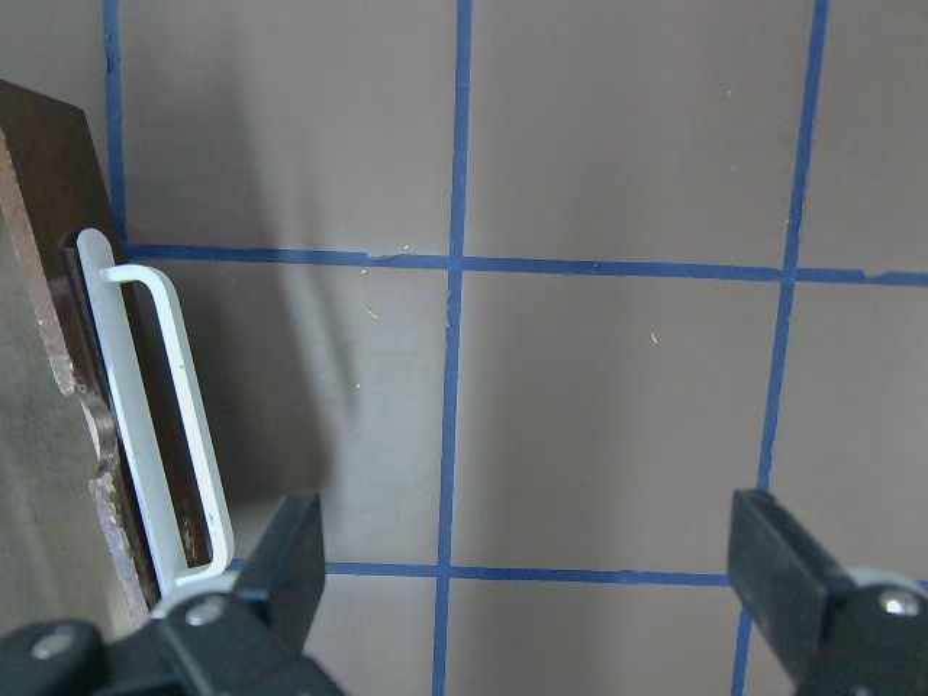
* **fingertip advance needed to reach the white handle at (105, 276):** 201 mm
* **wrist-cam gripper alignment to the white handle at (105, 276):** left 209 mm, up 33 mm
